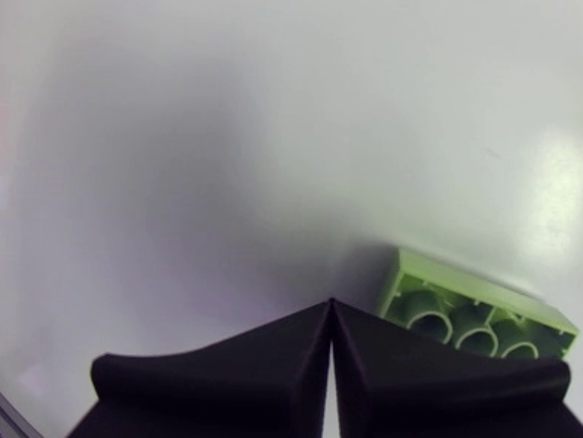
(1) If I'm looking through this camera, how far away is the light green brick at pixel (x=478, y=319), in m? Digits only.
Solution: 0.082
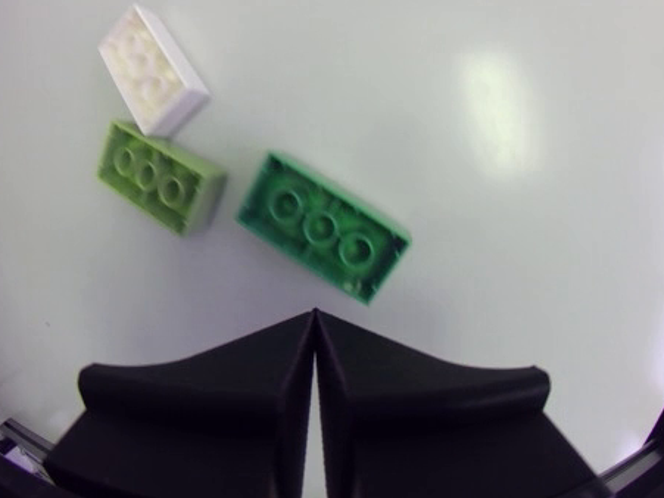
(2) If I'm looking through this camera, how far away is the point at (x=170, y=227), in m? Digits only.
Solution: 0.136
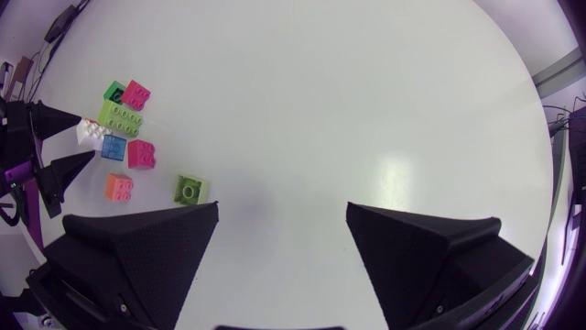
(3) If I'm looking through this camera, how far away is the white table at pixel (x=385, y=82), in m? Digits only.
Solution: 0.223
